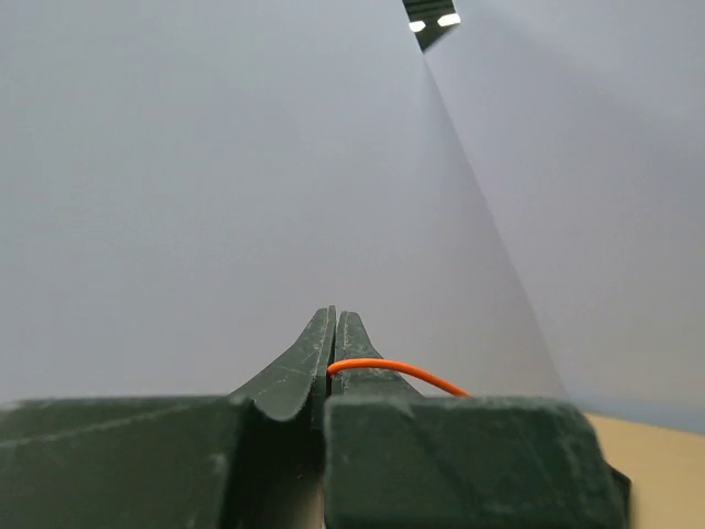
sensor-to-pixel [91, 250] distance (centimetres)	57.9
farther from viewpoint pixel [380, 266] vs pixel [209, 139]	pixel [380, 266]
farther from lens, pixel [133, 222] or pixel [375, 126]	pixel [375, 126]
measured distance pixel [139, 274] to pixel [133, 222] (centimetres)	7.6
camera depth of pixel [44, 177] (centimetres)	55.5
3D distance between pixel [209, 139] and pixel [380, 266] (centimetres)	37.6
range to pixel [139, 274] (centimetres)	60.9
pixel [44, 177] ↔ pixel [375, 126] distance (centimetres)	55.7
